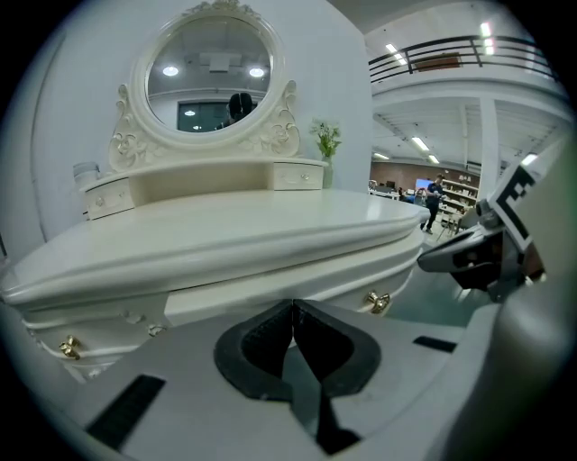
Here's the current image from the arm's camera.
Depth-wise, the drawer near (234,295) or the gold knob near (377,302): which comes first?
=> drawer
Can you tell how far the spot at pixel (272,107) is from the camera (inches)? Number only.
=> 14.3
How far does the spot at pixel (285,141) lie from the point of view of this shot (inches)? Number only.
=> 17.0
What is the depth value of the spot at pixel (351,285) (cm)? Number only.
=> 12.0
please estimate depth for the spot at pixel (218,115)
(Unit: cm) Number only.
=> 33.6
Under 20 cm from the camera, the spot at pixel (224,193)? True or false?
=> false
